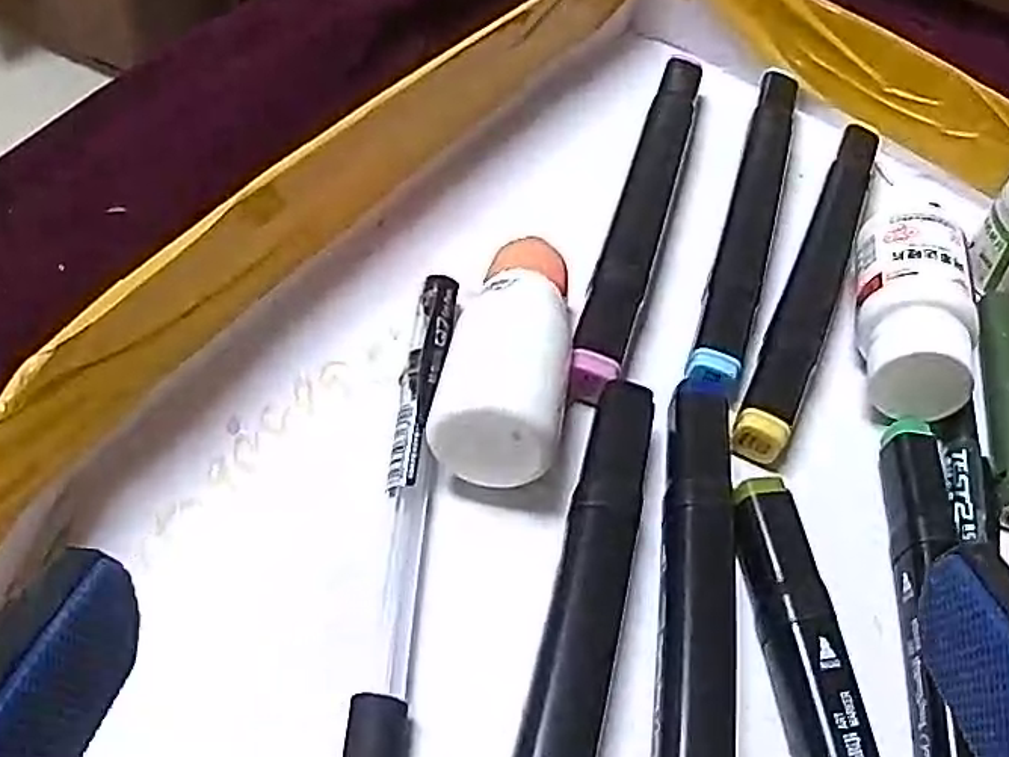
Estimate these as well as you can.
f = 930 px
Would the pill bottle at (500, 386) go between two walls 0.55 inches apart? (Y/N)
N

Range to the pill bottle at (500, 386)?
~7.4 inches

